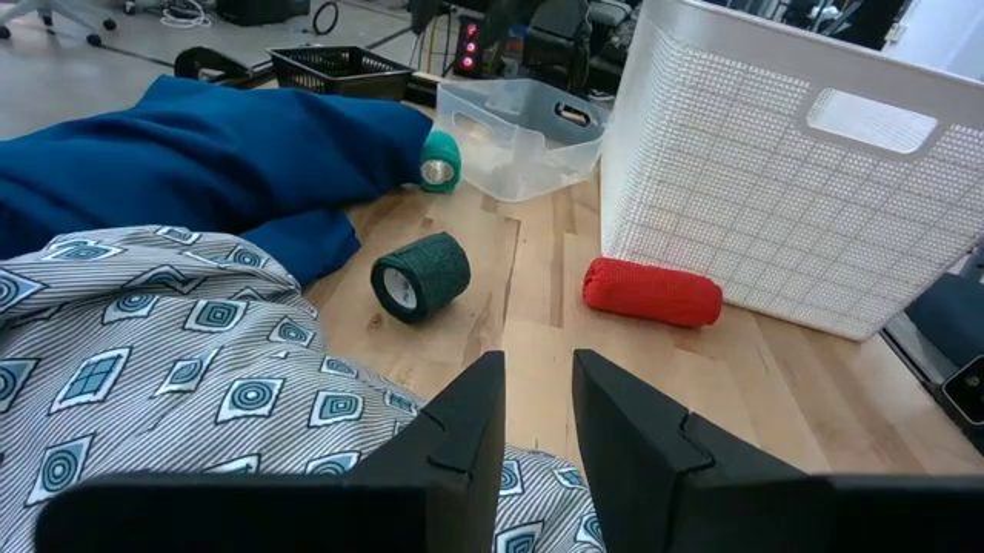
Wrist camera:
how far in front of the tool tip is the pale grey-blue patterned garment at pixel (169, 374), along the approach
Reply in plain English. About 4.5 centimetres along the axis.
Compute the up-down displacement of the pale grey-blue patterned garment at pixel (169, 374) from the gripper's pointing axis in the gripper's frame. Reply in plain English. Looks like 2.9 centimetres down.
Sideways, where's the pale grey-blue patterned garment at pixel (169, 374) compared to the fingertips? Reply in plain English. It's 11.7 centimetres left.
